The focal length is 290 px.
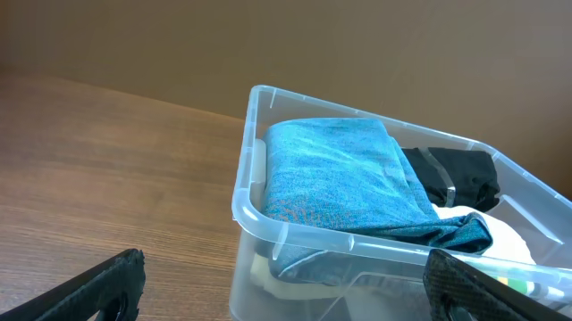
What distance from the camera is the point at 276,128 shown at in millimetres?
362

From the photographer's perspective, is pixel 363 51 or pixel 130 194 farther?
pixel 363 51

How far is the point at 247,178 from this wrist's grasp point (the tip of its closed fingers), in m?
0.118

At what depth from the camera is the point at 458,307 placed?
0.263ft

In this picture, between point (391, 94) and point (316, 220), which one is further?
point (391, 94)

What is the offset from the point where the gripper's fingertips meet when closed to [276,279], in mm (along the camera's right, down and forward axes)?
(-7, 61, 135)

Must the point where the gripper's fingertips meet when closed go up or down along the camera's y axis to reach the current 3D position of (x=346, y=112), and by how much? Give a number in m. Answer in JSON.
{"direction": "up", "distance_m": 0.104}

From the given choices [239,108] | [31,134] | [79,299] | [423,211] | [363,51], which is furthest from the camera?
[239,108]

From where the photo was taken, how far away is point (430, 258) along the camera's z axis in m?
0.093

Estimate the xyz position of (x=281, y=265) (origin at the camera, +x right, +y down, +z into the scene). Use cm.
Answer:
(-0.4, 7.4, 20.5)

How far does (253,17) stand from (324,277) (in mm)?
458

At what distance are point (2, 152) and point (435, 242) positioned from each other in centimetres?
46.9

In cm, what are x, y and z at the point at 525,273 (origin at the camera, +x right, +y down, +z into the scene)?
(18.0, 8.5, 21.6)

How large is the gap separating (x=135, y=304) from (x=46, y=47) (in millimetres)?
616

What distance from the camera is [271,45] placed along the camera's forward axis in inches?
21.01

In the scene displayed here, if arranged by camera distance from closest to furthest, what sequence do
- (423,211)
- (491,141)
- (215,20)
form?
(423,211) < (215,20) < (491,141)

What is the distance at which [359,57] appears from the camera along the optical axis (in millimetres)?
557

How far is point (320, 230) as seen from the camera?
180 mm

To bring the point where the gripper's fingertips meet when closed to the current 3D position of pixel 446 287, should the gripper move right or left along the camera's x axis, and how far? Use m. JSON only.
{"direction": "right", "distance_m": 0.047}

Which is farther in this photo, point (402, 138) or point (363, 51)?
point (363, 51)

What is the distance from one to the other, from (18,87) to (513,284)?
69.9 centimetres

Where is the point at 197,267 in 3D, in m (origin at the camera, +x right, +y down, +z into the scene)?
(-0.088, 0.104, 0.284)

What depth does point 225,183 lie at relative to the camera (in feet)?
1.345

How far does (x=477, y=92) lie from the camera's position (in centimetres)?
61.2

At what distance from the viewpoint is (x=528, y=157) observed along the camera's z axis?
2.355 ft

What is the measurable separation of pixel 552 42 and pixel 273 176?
659 millimetres

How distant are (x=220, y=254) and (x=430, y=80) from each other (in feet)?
1.749
